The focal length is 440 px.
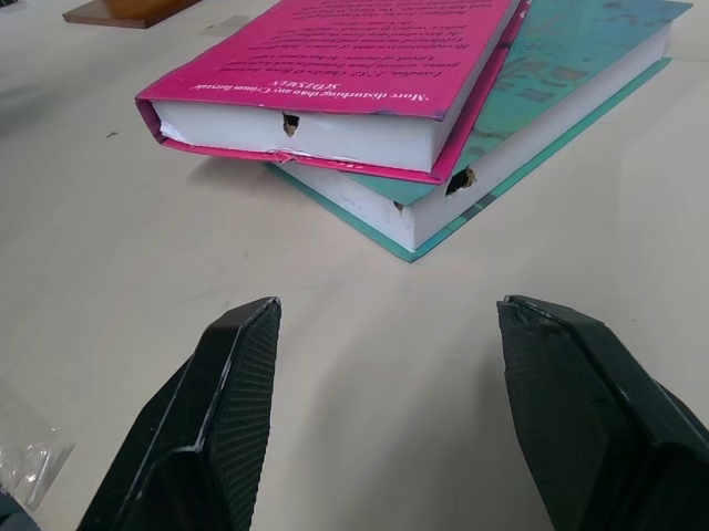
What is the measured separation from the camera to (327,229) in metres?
0.192

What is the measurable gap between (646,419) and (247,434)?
0.194ft

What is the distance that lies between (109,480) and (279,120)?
6.04 inches

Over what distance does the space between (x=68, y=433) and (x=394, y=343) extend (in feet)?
0.378

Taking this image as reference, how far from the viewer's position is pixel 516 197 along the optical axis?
0.600 ft

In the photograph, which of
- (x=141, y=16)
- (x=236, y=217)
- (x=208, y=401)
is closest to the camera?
(x=208, y=401)

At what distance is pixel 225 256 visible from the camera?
0.638ft

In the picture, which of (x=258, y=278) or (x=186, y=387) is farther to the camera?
(x=258, y=278)

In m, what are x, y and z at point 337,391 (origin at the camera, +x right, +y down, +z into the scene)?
(-0.003, 0.039, 0.138)

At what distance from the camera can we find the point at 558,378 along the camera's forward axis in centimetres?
7.3

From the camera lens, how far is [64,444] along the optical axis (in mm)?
145

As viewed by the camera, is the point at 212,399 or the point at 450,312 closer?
the point at 212,399

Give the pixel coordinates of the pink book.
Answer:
[345, 79]

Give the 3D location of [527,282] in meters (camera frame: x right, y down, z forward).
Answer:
(0.063, 0.006, 0.153)

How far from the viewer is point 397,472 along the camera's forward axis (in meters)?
0.117

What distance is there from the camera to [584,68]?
0.660 feet

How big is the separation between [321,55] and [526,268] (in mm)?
131

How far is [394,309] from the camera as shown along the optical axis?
15.6 centimetres
